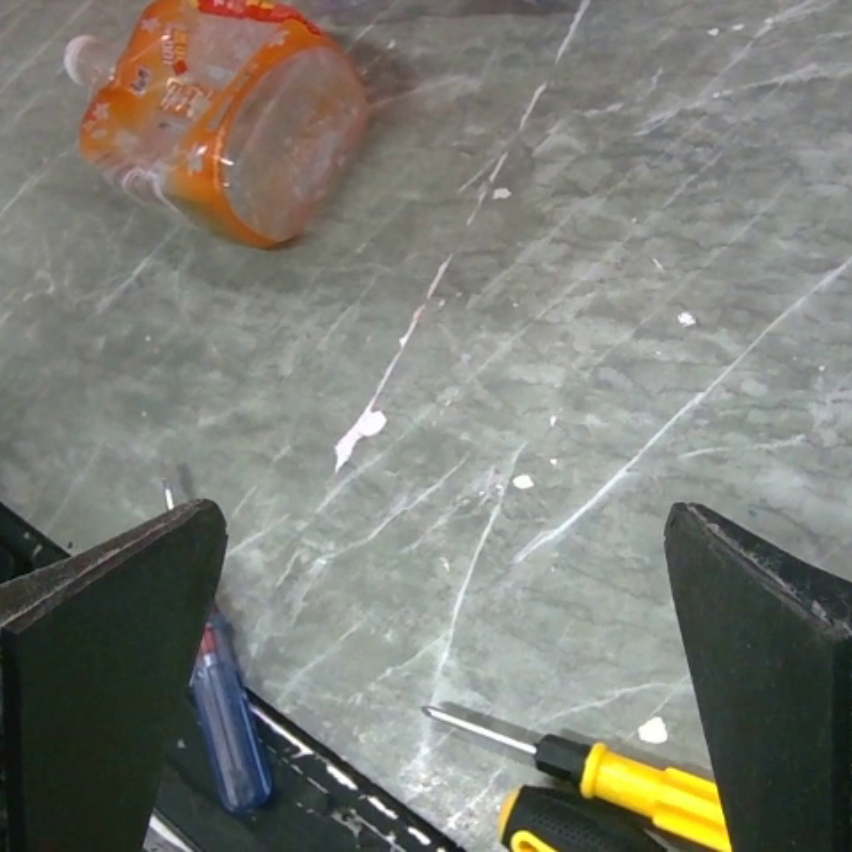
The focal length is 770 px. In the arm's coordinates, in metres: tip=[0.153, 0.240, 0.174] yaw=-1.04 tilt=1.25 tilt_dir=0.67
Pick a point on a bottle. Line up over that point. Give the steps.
Bottle: at (222, 128)
Where the gripper would land: (622, 609)
Error right in the picture: about -0.150 m
Error up in the picture: about 0.210 m
Picture right, in the arm's axes = (cos(yaw), sin(yaw)) = (cos(-1.04), sin(-1.04)) = (0.506, -0.862)
Picture up, in the arm's axes = (-sin(yaw), cos(yaw)) = (0.862, 0.506)
Move = error right * picture right + error up * picture up = -0.150 * (0.506, -0.862) + 0.210 * (0.862, 0.506) = (0.105, 0.236) m
New position = tip + move = (0.153, 0.240) + (0.105, 0.236) = (0.258, 0.476) m
Length of the move = sqrt(0.105^2 + 0.236^2) = 0.258 m
Lined up to begin with (within 0.02 m)? 0.258 >= 0.02, so no
